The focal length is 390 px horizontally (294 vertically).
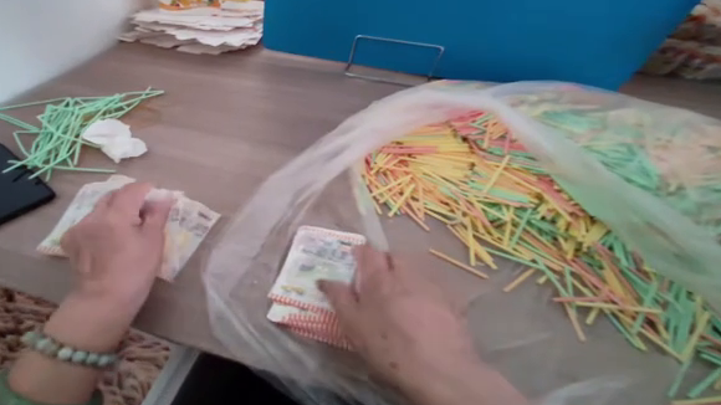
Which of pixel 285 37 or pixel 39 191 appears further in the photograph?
pixel 285 37

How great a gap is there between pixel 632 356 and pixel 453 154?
0.28 metres

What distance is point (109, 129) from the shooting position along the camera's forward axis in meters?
0.45

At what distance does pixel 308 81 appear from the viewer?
628 millimetres

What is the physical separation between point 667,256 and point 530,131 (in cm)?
17.6

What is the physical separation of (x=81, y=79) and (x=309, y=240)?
54.9cm

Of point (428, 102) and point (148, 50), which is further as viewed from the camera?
point (148, 50)

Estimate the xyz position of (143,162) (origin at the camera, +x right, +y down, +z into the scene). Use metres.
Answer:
(-0.274, -0.063, 0.450)

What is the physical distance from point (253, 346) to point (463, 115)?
1.346ft

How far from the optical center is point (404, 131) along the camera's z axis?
18.72 inches

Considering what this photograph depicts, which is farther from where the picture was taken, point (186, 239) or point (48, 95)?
point (48, 95)

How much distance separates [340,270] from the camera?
399 millimetres

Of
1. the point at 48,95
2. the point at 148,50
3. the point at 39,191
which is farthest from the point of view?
the point at 148,50

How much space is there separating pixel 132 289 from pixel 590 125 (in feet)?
1.78

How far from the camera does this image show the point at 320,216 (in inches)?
17.57

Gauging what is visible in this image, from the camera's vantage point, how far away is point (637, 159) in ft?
1.60

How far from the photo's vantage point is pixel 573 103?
57.4cm

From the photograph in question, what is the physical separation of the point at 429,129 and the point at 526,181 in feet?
0.43

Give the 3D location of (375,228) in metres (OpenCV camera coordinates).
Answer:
(0.013, 0.034, 0.446)

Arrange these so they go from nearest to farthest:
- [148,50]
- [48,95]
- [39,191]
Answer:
[39,191]
[48,95]
[148,50]

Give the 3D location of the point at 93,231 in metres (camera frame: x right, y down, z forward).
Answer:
(-0.213, 0.034, 0.289)

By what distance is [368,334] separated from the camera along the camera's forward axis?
29.2 centimetres

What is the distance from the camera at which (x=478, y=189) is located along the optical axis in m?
0.48
